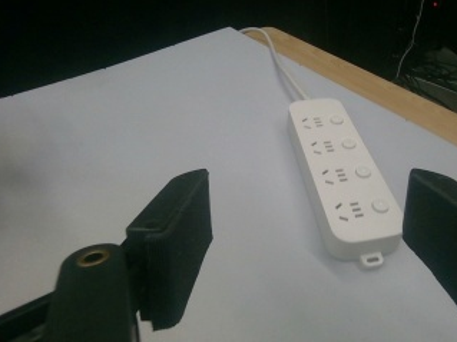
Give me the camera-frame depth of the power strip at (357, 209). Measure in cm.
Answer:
27.4 cm.
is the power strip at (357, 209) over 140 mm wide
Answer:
No.
